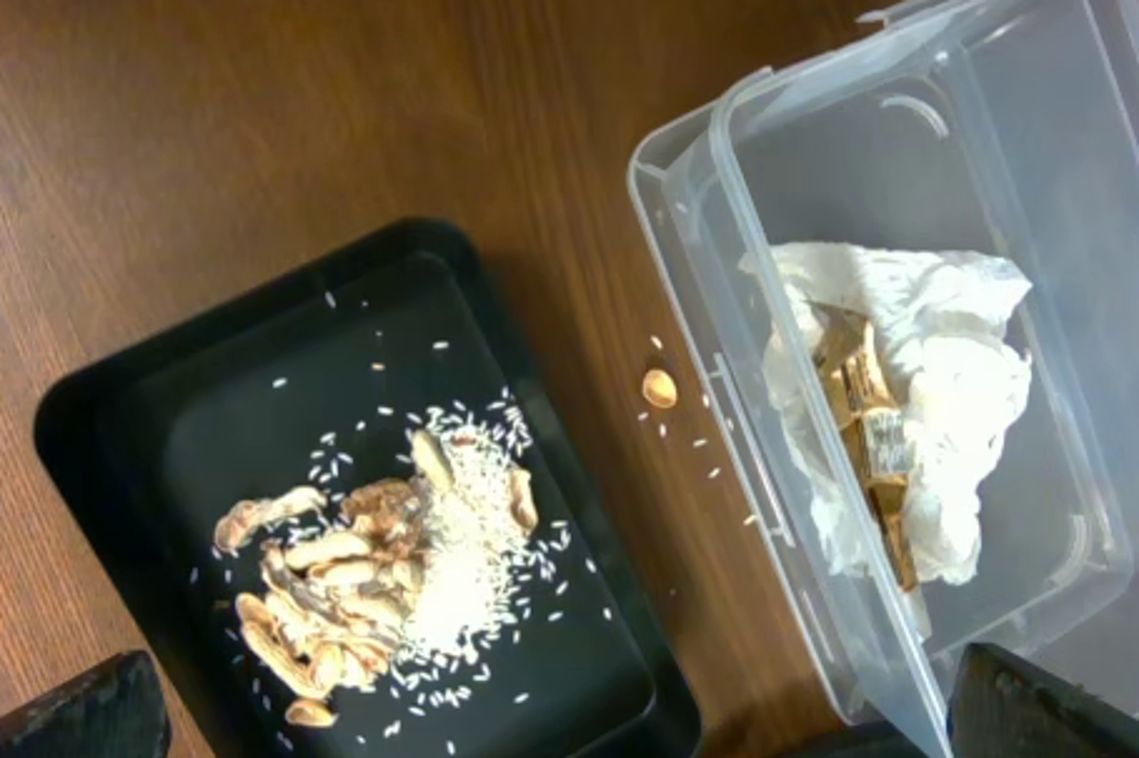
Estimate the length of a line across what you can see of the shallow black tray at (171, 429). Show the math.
Actual span ≈ 19.8 cm
Edges: (171, 678), (581, 473)
Span in the image = √((581 - 171)² + (678 - 473)²) = 458 px
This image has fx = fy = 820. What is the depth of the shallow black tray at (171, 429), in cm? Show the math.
Depth = focal length × actual span / span in the image = 820 × 19.8 / 458 = 35.4 cm
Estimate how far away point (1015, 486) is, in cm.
43.2
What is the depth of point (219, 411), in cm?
35.6
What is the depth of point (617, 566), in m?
0.39
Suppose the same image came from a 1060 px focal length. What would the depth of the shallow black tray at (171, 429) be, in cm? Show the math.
Depth = focal length × actual span / span in the image = 1060 × 19.8 / 458 = 45.8 cm
